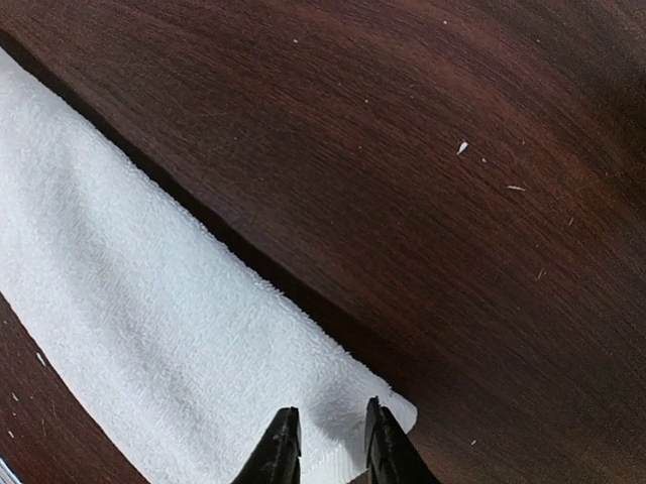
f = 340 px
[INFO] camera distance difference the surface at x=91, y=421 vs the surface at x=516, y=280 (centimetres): 3
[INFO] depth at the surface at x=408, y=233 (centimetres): 11
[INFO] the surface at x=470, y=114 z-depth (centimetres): 11
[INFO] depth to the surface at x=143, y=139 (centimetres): 12
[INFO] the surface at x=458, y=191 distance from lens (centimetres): 11
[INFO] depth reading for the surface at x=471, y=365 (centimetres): 11
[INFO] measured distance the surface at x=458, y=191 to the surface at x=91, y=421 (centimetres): 21
